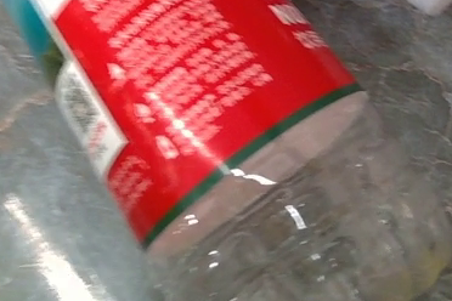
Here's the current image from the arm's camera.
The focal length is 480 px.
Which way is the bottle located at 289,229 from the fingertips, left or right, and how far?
0.4 inches to the right.
